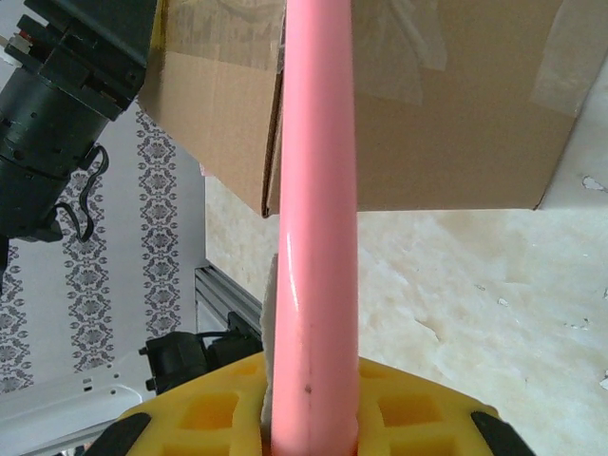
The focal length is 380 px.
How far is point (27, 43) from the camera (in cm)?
20.1
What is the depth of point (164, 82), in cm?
21.3
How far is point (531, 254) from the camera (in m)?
0.208
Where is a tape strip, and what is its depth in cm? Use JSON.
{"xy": [577, 42], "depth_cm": 16.1}
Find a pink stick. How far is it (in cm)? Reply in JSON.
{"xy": [315, 403], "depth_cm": 5.4}
